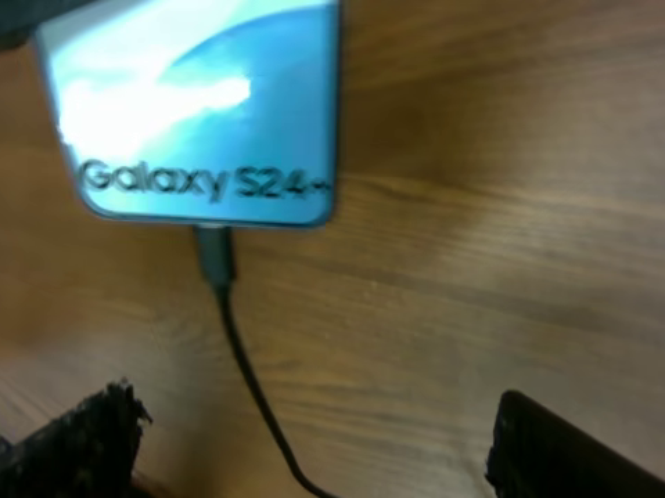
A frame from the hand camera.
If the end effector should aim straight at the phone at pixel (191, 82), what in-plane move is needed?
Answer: Left: 1.2 in, up: 2.5 in.
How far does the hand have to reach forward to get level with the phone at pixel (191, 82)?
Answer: 1.6 in.
